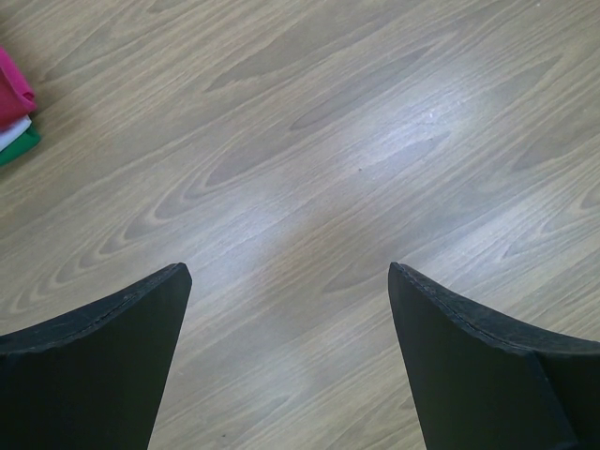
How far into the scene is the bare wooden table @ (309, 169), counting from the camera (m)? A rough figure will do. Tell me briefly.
Approximately 0.35 m.
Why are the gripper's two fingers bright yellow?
The gripper's fingers aren't yellow; they are black.
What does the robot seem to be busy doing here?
Possibly handling or sorting coloured cloths
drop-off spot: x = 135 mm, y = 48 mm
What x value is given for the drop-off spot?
The x value for the drop-off spot is 135 mm.
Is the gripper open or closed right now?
Open
